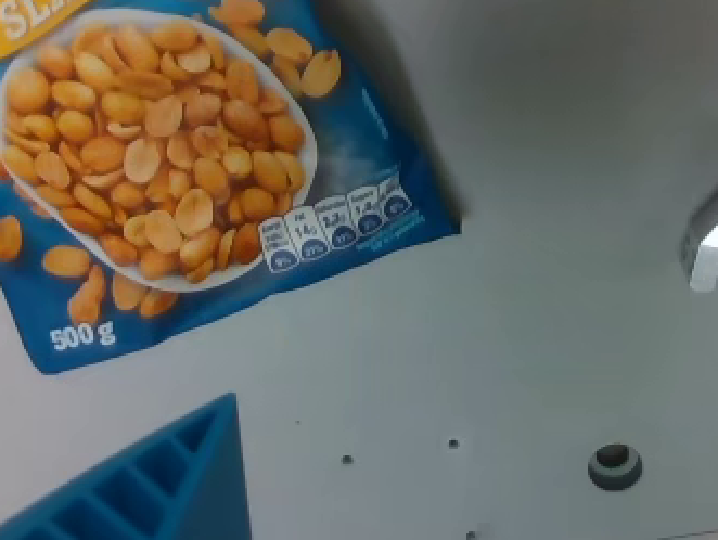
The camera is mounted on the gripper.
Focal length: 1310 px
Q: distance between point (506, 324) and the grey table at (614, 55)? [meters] 0.089 meters.
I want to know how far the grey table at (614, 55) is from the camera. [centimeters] 37.4 centimeters.
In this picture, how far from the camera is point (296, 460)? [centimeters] 43.0 centimeters.
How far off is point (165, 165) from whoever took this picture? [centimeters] 37.6 centimeters.
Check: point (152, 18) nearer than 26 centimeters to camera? No.
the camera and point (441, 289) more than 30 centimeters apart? Yes.
